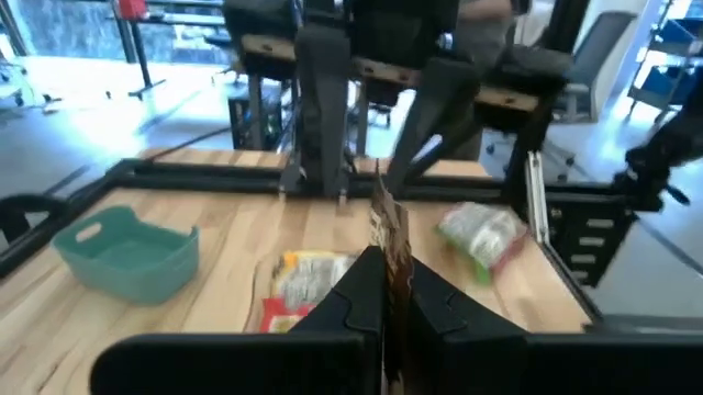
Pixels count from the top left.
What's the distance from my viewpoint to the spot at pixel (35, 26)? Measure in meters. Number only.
4.156
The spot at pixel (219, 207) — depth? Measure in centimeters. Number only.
60.2
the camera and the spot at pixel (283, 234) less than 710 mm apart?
yes
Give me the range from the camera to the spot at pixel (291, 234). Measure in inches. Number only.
21.5
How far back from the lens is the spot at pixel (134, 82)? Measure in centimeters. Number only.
426.6
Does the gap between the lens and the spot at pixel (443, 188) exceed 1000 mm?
no
